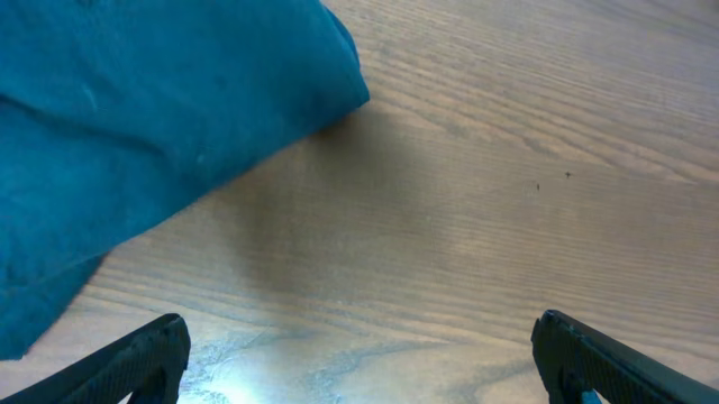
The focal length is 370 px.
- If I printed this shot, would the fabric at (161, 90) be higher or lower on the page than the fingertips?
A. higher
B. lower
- A
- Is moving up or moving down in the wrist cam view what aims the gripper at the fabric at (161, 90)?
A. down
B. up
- B
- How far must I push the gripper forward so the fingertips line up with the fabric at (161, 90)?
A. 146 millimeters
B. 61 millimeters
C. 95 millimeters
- A
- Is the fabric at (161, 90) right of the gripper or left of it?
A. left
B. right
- A
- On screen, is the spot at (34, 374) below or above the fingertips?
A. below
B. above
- A
